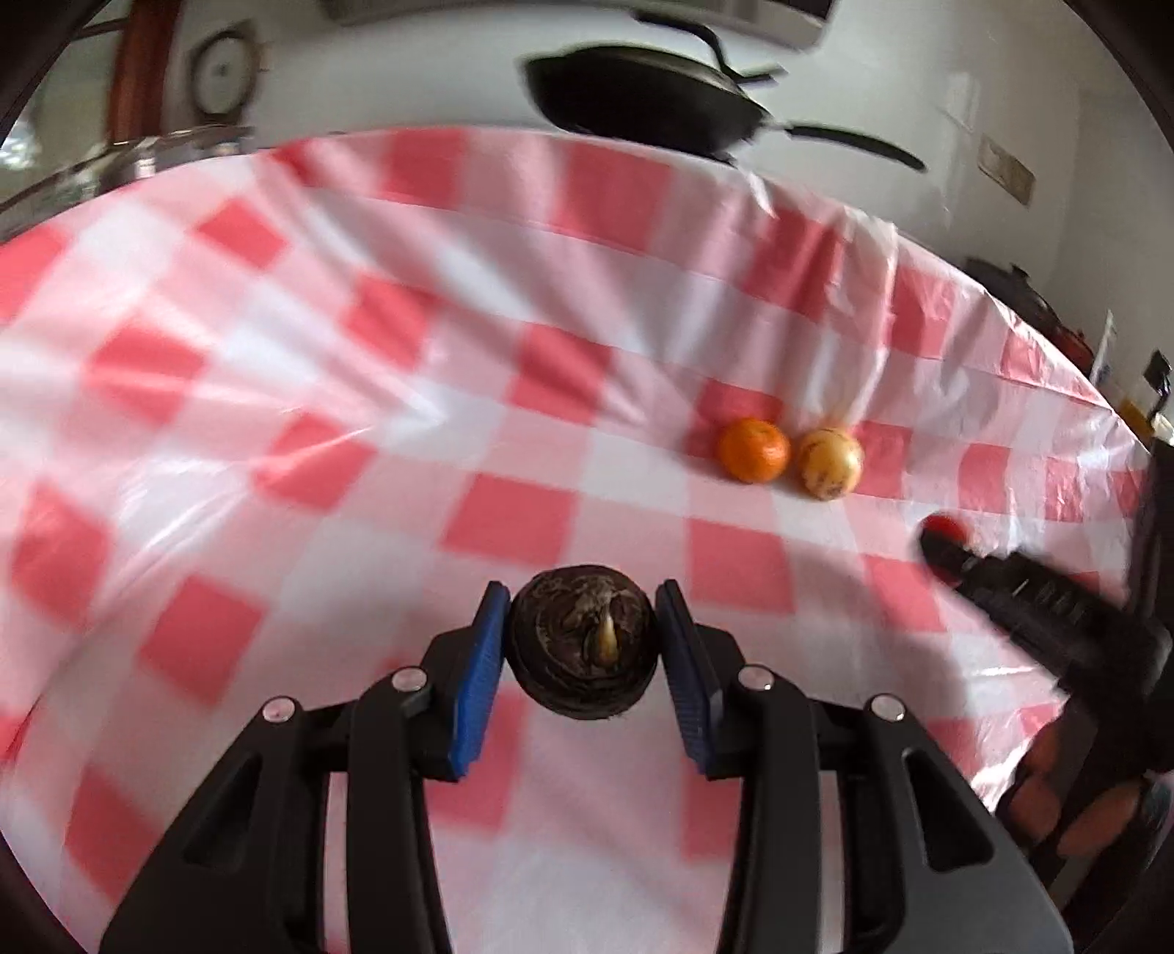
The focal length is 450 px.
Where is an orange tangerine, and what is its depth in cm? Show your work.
Location: (753, 448)
Edge pixels: (743, 484), (762, 419)
Size in the image = √((762 − 743)² + (484 − 419)²) = 68 px
Actual size ≈ 4.0 cm
Distance = focal length × actual size / size in the image = 450 × 4.0 / 68 = 26.5 cm
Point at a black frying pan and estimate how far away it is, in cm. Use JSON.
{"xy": [646, 96], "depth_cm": 33.1}
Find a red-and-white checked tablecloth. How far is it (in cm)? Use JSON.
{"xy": [293, 410], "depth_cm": 19.9}
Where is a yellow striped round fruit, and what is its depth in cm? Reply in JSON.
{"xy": [828, 462], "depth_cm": 24.6}
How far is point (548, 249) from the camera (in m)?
0.227
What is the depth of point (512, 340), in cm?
25.9
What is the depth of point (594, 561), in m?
0.202
